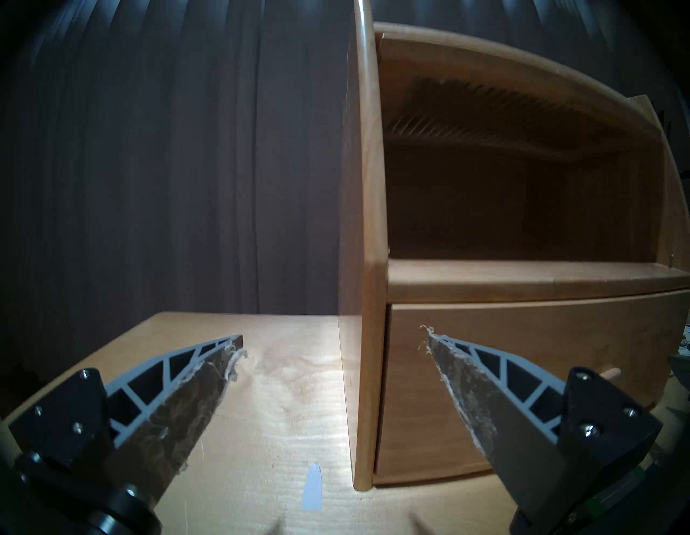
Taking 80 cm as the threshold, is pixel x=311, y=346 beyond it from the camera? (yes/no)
No
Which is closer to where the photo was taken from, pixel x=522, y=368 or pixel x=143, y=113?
Pixel x=522, y=368
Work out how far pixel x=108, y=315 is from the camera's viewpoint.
104.2 cm
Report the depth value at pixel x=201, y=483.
18.4 cm
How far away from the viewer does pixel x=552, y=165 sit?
40.4 cm
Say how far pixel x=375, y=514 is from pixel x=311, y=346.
29.1 cm
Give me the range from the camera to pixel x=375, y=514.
16.7 cm
